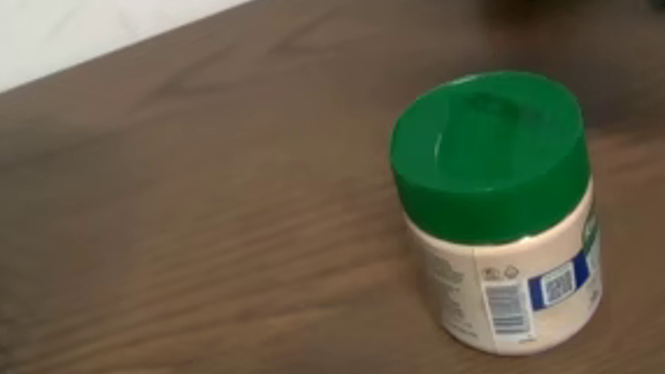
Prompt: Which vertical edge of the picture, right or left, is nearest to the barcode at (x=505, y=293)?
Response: right

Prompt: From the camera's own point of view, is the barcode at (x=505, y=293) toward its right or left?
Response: right

